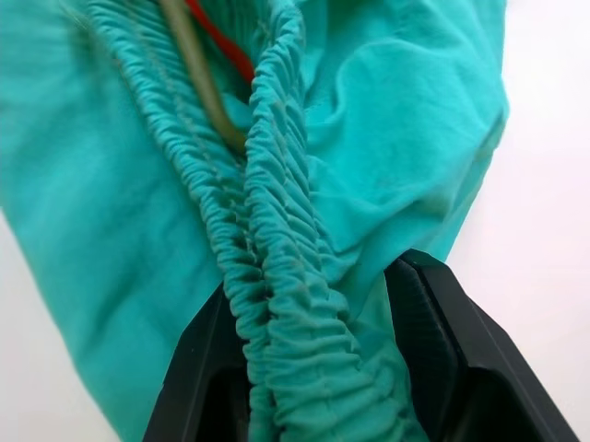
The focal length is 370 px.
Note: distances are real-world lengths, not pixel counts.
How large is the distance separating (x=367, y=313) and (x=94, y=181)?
7.5cm

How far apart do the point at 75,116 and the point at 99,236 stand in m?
0.03

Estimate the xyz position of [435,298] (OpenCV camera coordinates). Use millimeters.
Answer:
(28, 15, 69)

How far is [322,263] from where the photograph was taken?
0.07 meters

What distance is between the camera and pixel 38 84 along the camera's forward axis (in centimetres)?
9.7

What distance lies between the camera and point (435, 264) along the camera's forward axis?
79mm

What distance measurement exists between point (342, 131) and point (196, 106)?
36 millimetres

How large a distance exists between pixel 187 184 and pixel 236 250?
0.057 ft

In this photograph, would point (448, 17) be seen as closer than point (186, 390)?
No

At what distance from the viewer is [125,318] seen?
88 mm

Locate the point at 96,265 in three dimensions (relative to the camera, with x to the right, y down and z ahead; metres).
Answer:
(-0.048, 0.011, 0.089)

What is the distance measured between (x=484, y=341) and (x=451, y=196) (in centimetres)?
3.8

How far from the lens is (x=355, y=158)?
91 millimetres

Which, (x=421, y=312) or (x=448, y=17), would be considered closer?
(x=421, y=312)

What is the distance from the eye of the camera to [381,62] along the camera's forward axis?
0.317 feet

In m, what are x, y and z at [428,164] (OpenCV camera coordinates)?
(0.033, -0.013, 0.086)

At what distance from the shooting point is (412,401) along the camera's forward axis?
7.0cm

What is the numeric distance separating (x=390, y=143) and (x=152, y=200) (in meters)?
0.06

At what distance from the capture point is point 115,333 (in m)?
0.09

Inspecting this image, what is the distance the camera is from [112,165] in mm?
93

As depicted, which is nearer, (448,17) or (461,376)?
(461,376)
